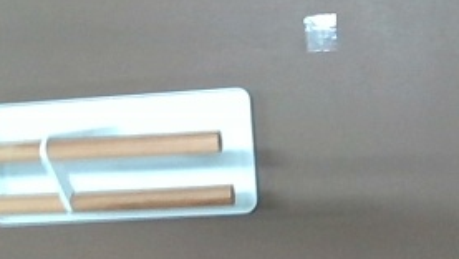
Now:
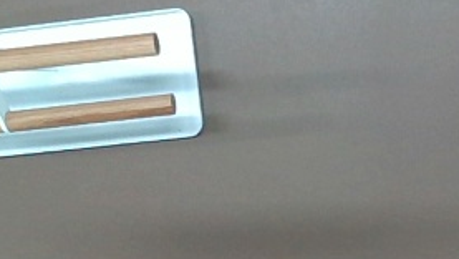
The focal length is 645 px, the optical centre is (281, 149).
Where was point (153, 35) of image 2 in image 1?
[217, 133]
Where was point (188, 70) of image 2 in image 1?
[245, 148]
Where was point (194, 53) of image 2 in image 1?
[252, 132]
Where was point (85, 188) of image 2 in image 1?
[140, 256]
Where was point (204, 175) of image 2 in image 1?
[257, 250]
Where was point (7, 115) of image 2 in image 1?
[72, 197]
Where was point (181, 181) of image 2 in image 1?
[234, 255]
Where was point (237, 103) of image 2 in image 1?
[292, 182]
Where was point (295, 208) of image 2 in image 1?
out of view
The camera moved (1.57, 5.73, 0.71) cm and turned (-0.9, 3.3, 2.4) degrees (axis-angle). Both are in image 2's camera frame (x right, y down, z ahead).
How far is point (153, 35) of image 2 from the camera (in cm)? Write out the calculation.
In image 1: (217, 133)
Lens distortion: small
Without the rotation = (217, 133) rotated by (0.9, -3.3, -2.4) degrees = (178, 126)
Shift in y = 126 - 35 = 91 px
Pixels from centre = 126 - 149 = -23 px
Depth = (focal length * move down - pixels from centre * move ahead) / shift = (645 * 5.73 - (-23) * 0.71) / 91 = (3695.85 - (-16.33)) / 91 = 3712.18 / 91 = 40.8 cm
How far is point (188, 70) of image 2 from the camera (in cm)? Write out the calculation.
In image 1: (245, 148)
Lens distortion: small
Without the rotation = (245, 148) rotated by (0.9, -3.3, -2.4) degrees = (207, 140)
Shift in y = 140 - 70 = 70 px
Pixels from centre = 140 - 149 = -9 px
Depth = (focal length * move down - pixels from centre * move ahead) / shift = (645 * 5.73 - (-9) * 0.71) / 70 = (3695.85 - (-6.39)) / 70 = 3702.24 / 70 = 52.9 cm
